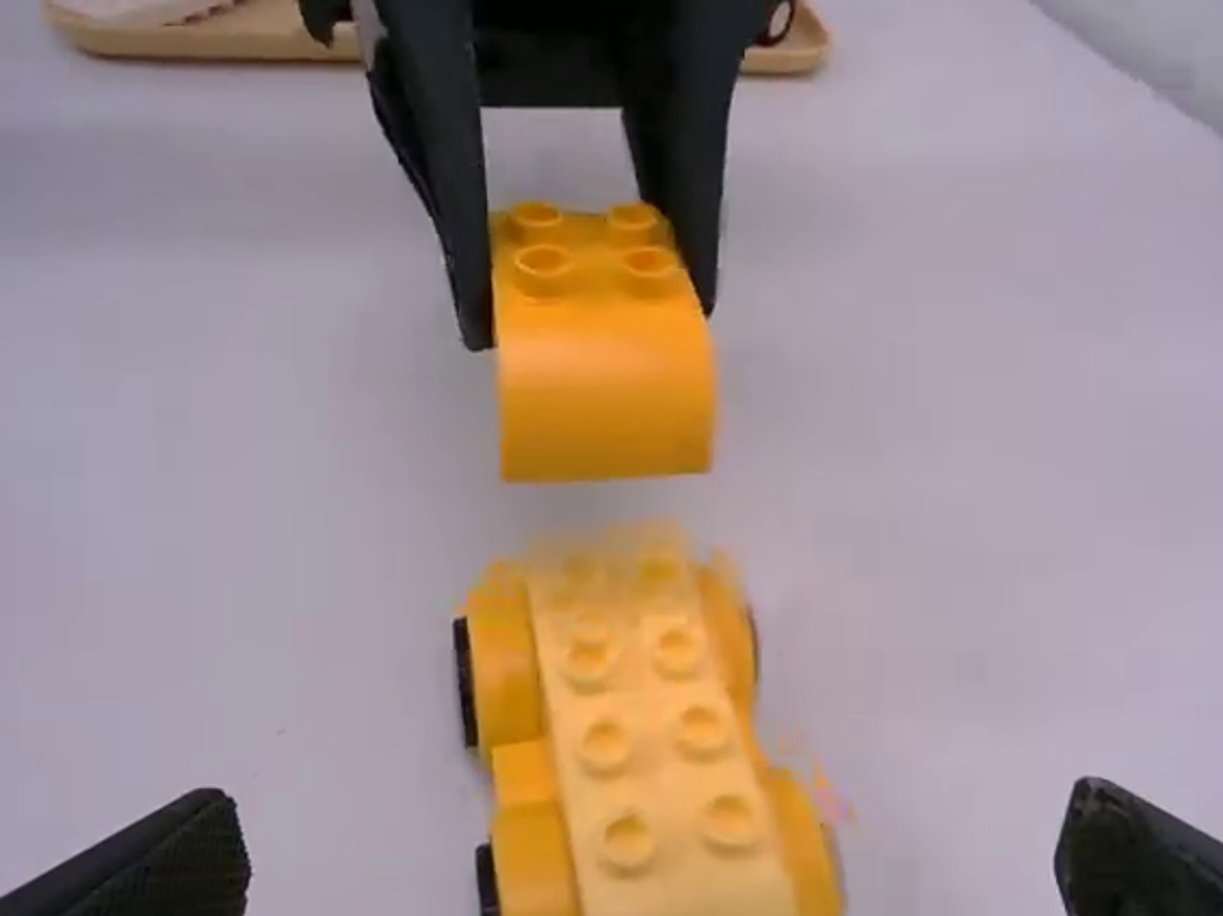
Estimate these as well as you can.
<question>Let's figure out how wide the yellow-orange block at column 609, row 390 is.</question>
<answer>about 0.030 metres</answer>
<question>depth of the yellow-orange block at column 609, row 390</question>
<answer>about 0.121 metres</answer>
